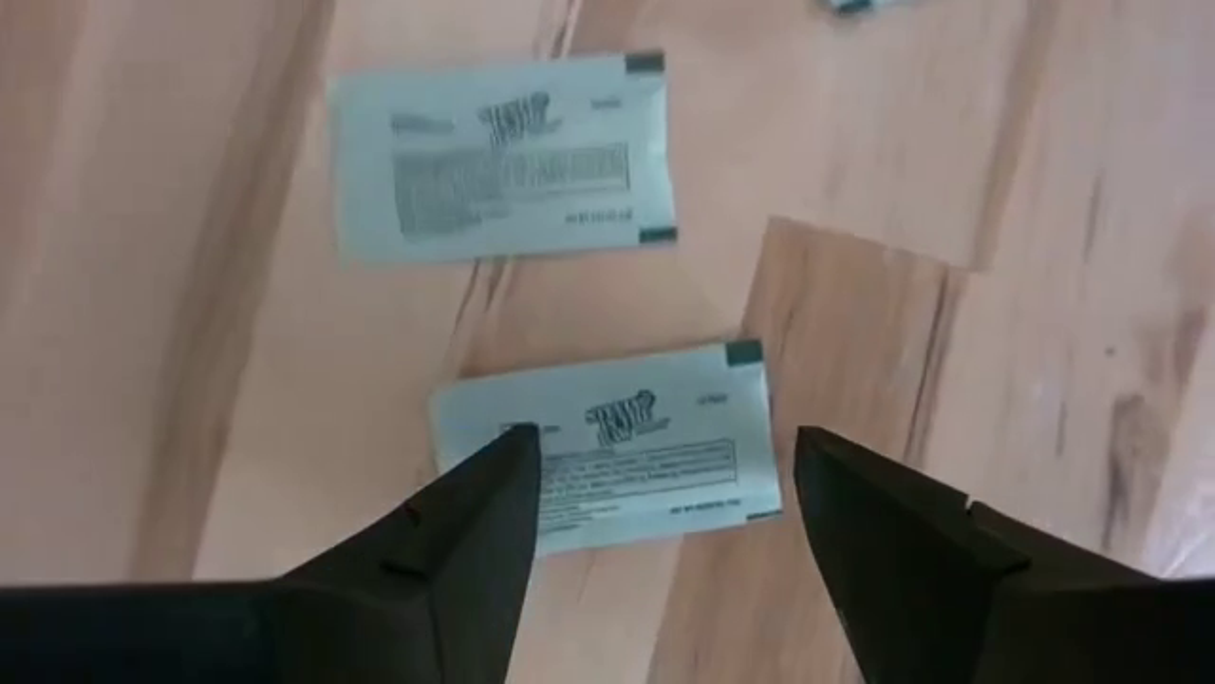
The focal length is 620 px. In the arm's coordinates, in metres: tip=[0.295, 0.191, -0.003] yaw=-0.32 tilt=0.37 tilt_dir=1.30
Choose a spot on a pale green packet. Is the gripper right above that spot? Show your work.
Pale green packet: at (606, 447)
Where the gripper would land: (680, 448)
Gap right in the image ≈ -0.013 m
Gap up in the image ≈ 0.000 m
Image right, in the arm's axes = (cos(yaw), sin(yaw)) = (cos(-0.32), sin(-0.32)) = (0.949, -0.315)
Image up, in the arm's axes = (-sin(yaw), cos(yaw)) = (0.315, 0.949)
Move = gap right × image right + gap up × image up = -0.013 × (0.949, -0.315) + 0.000 × (0.315, 0.949) = (-0.012, 0.004) m
Goal = tip + move = (0.295, 0.191) + (-0.012, 0.004) = (0.283, 0.195) m
Length of the move = √((-0.012)² + 0.004²) = 0.013 m
Lined up (within 0.02 m)? 0.013 < 0.02, so yes
